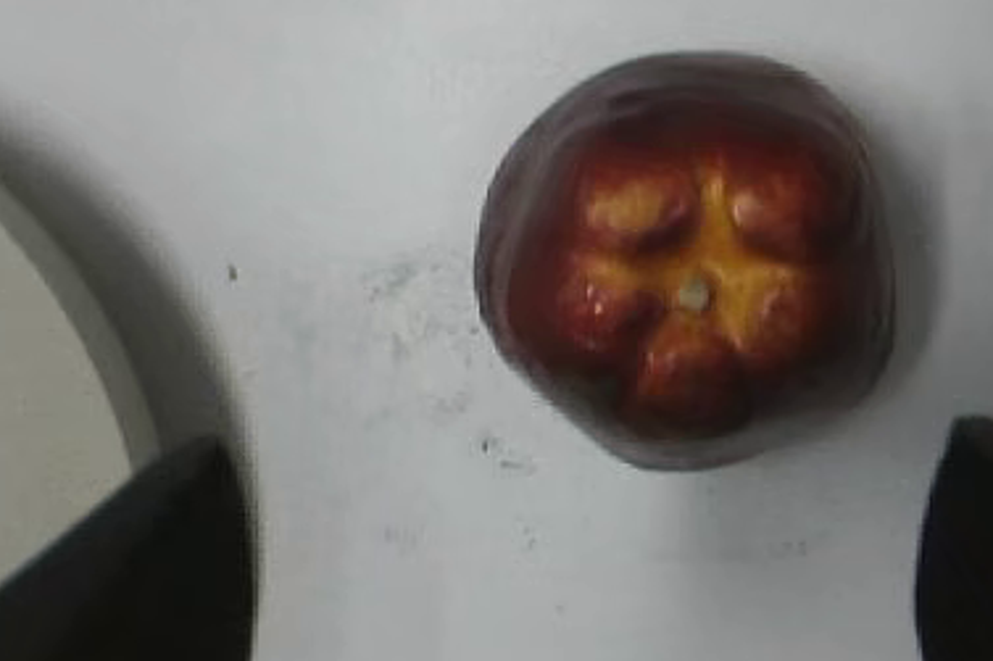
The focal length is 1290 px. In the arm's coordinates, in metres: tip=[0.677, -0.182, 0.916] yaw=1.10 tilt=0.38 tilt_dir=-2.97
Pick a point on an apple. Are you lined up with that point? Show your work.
Apple: pixel (686, 259)
Where the gripper would land: (671, 408)
Offset right in the image ≈ 0.001 m
Offset up in the image ≈ 0.020 m
Image right, in the arm's axes = (cos(yaw), sin(yaw)) = (cos(1.10), sin(1.10)) = (0.454, 0.891)
Image up, in the arm's axes = (-sin(yaw), cos(yaw)) = (-0.891, 0.454)
Move = offset right · image right + offset up · image up = 0.001 · (0.454, 0.891) + 0.020 · (-0.891, 0.454) = (-0.017, 0.010) m
New position = tip + move = (0.677, -0.182) + (-0.017, 0.010) = (0.660, -0.172) m
Length of the move = √((-0.017)² + 0.010²) = 0.01972 m
Lined up (within 0.02 m)? 0.01972 < 0.02, so yes
